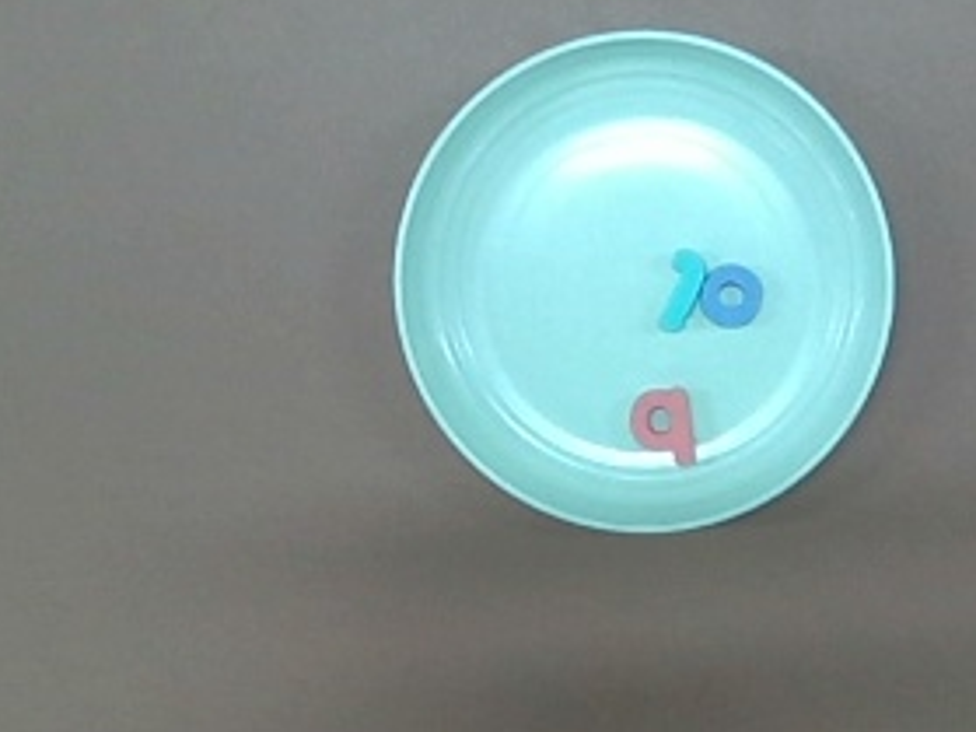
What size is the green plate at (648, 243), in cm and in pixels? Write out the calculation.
Real span ≈ 19.6 cm
Opposite edges: (645, 33), (645, 530)
Apparent span = 530 − 33 = 497 px
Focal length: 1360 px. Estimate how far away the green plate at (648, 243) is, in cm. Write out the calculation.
Depth = focal length × real span / apparent span = 1360 × 19.6 / 497 = 53.6 cm
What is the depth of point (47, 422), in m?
0.578
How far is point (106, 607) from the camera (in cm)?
59.3
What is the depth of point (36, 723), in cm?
60.3
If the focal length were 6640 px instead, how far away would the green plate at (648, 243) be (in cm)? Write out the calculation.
Depth = focal length × real span / apparent span = 6640 × 19.6 / 497 = 261.9 cm
